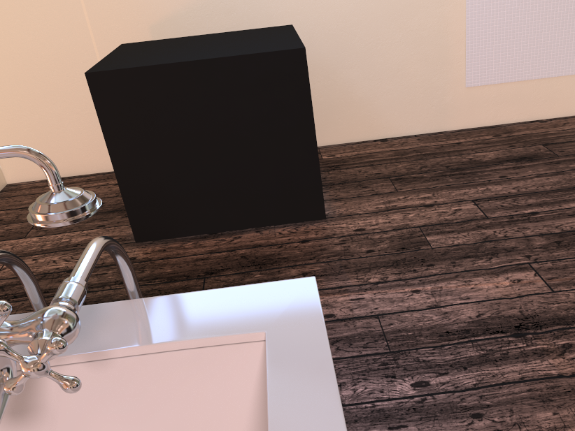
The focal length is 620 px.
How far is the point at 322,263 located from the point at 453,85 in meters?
1.81

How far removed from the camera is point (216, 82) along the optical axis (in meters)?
2.51

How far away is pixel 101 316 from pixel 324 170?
2.53m

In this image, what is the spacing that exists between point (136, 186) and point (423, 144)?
175cm

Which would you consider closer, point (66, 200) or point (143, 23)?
point (66, 200)

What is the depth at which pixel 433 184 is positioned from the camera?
3.05 meters

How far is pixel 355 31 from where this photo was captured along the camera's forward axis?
11.6ft

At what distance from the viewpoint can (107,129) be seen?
257cm

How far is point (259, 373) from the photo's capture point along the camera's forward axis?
915mm

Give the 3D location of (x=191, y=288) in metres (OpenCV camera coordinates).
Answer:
(-0.37, 0.28, 2.39)

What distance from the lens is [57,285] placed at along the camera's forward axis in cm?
254

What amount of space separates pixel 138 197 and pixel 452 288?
4.55 ft

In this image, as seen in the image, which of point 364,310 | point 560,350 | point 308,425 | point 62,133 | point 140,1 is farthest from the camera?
point 62,133

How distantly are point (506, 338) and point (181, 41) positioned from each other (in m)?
2.06

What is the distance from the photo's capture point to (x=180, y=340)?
0.90 meters

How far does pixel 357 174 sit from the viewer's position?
3308mm

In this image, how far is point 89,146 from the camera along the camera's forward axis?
12.3ft

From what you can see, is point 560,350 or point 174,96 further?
point 174,96

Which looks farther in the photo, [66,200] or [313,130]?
[313,130]

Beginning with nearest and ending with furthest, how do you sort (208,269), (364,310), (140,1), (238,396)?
(238,396) < (364,310) < (208,269) < (140,1)

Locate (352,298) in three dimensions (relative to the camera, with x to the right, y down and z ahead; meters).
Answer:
(0.23, 0.29, 2.18)

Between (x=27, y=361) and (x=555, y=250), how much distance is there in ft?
6.96

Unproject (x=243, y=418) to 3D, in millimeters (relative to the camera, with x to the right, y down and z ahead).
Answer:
(-67, 309, 939)
